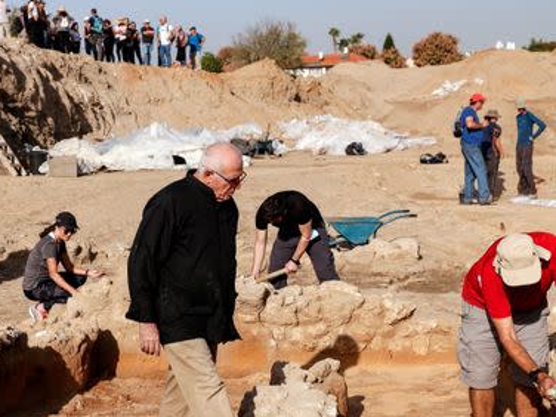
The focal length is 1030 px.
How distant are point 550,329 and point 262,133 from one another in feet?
73.6

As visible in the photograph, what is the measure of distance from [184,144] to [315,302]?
15899 mm

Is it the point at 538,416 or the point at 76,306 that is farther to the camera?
the point at 76,306

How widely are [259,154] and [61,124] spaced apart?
566 cm

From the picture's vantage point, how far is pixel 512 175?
68.4 ft

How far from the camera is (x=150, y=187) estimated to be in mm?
18754

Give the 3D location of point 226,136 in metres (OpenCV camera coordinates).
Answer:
(-1.33, -1.87, 26.90)

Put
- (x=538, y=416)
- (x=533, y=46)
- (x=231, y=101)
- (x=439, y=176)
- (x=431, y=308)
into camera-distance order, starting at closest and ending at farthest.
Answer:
(x=538, y=416) → (x=431, y=308) → (x=439, y=176) → (x=231, y=101) → (x=533, y=46)

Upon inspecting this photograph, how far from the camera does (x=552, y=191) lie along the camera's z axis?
1894cm

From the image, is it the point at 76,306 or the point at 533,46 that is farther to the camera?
the point at 533,46

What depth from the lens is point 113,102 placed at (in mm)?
30784

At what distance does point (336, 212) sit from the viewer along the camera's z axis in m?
16.9

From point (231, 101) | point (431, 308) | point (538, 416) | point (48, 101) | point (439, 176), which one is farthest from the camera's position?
point (231, 101)

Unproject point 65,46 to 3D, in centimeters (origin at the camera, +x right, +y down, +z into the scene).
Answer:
(-670, -512, 3224)

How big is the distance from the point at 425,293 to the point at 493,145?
610 cm

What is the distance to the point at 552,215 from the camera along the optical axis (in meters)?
14.9

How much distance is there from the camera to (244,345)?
8407mm

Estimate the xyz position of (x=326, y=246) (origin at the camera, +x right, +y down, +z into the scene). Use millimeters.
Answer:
(423, 335, 9298)

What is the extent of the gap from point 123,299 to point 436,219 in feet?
26.8

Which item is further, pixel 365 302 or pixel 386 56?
pixel 386 56

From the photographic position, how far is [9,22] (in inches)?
1224

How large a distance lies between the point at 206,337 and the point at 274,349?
3.24 meters

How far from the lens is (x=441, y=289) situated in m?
11.8
